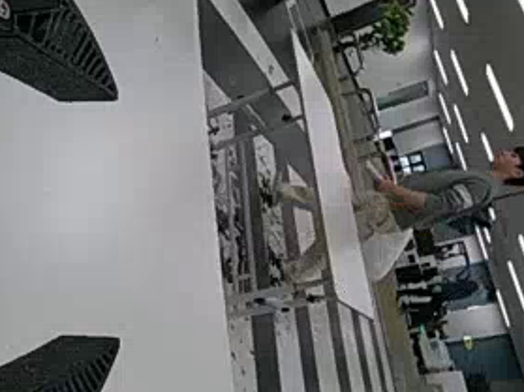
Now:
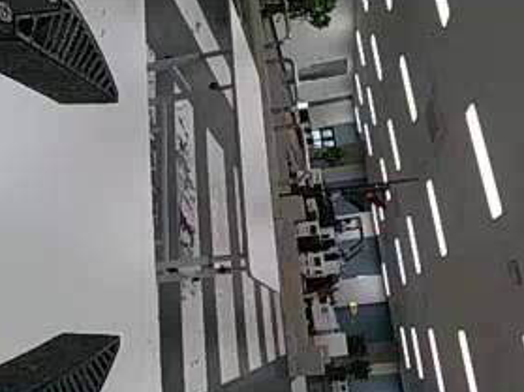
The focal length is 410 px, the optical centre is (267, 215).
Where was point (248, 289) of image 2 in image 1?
[346, 321]
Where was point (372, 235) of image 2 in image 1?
[480, 260]
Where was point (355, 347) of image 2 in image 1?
[477, 388]
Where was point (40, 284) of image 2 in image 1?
[96, 284]
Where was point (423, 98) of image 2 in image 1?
[519, 105]
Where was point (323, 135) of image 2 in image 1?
[412, 161]
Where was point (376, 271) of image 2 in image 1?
[490, 299]
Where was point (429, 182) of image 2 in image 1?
out of view
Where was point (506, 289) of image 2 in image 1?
out of view
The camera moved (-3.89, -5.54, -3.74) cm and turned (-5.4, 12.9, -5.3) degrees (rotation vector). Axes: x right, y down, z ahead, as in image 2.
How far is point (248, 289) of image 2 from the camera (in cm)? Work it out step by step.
In image 1: (346, 321)
Lens distortion: small
Corrected for the turn = (346, 321) rotated by (5.4, -12.9, 5.3) degrees = (244, 282)
Shift in y = 282 - 289 = -7 px, too small to triangulate
Depth by eye ≈ 452.4 cm
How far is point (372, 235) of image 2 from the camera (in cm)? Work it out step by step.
In image 1: (480, 260)
Lens distortion: small
Corrected for the turn = (480, 260) rotated by (5.4, -12.9, 5.3) degrees = (370, 233)
Shift in x = 370 - 372 = -2 px, too small to triangulate
Depth by eye ≈ 1107.9 cm
